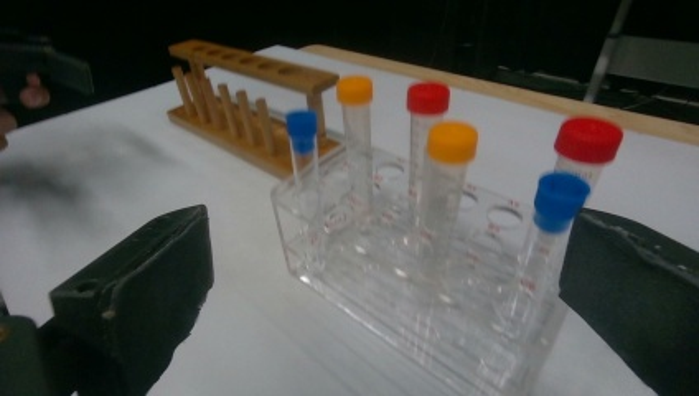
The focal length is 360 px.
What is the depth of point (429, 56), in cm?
155.1
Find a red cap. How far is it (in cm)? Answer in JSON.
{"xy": [589, 141], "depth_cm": 12.9}
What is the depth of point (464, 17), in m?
1.571
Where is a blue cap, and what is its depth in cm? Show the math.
Position in the image: (564, 187)
Edge pixels: (542, 229), (570, 173)
Apparent size = sqrt((570 - 542)^2 + (229 - 173)^2) = 63 px
Actual size ≈ 2.2 cm
Distance = focal length * actual size / apparent size = 360 * 2.2 / 63 = 12.6 cm
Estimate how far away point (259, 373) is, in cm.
19.6
